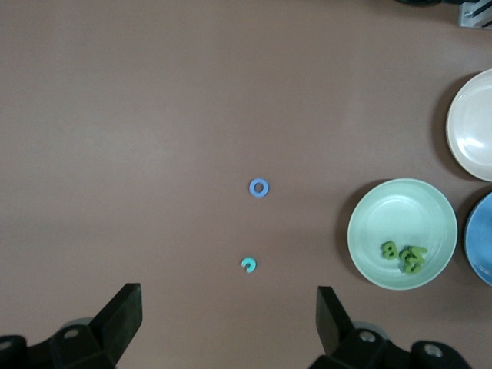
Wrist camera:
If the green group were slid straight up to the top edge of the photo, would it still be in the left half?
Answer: no
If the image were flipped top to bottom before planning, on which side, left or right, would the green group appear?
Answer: right
